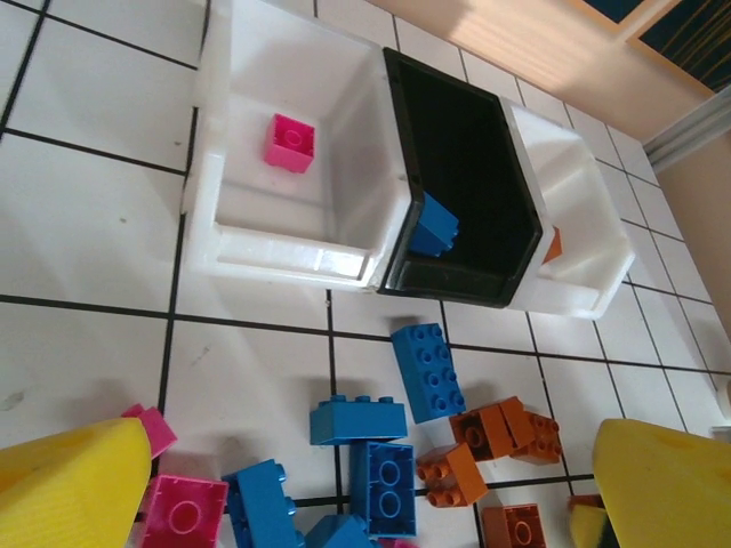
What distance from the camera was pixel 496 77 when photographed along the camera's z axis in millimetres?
584

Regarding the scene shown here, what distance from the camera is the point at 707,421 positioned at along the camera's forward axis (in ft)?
1.596

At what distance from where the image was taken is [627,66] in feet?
2.057

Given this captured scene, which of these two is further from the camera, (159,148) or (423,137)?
(423,137)

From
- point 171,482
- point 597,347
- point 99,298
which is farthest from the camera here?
point 597,347

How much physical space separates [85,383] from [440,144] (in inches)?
13.39

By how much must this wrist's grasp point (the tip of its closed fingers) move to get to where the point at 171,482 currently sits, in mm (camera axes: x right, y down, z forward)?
(-87, 58, 107)

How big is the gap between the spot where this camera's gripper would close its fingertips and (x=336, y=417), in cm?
15.6

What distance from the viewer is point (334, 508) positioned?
252mm

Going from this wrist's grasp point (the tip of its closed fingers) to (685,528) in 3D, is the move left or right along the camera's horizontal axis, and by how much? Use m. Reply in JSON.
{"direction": "right", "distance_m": 0.048}

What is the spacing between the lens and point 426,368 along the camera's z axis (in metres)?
0.303

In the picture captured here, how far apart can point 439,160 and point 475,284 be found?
0.153 m

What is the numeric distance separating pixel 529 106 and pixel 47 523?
2.134ft

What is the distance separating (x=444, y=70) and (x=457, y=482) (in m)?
0.447

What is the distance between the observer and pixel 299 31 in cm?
30.7

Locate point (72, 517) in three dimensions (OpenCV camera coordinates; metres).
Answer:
(-0.046, 0.038, 0.071)

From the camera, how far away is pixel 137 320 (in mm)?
243

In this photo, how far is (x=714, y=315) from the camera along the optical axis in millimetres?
609

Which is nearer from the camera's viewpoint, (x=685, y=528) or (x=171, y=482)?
(x=685, y=528)

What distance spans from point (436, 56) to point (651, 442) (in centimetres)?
53.6

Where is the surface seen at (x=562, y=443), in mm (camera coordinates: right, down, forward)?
(161, 135, 363)

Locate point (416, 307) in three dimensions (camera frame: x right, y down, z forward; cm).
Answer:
(4.1, 2.4, 34.7)

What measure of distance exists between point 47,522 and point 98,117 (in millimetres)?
283

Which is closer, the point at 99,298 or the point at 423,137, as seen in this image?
the point at 99,298

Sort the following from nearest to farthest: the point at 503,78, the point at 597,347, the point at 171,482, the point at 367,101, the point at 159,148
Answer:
the point at 171,482 < the point at 159,148 < the point at 367,101 < the point at 597,347 < the point at 503,78

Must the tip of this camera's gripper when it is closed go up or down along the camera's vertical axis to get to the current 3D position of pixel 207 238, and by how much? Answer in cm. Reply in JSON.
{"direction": "up", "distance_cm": 5.4}

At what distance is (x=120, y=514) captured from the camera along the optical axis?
85mm
